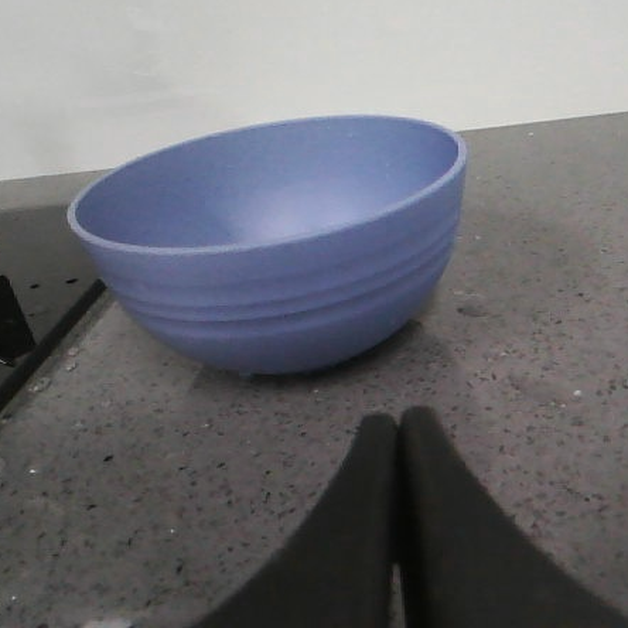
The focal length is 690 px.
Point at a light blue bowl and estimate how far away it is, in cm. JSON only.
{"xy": [270, 246], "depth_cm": 19.9}
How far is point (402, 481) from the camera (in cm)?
9.1
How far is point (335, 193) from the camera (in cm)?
32.4
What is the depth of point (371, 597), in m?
0.065
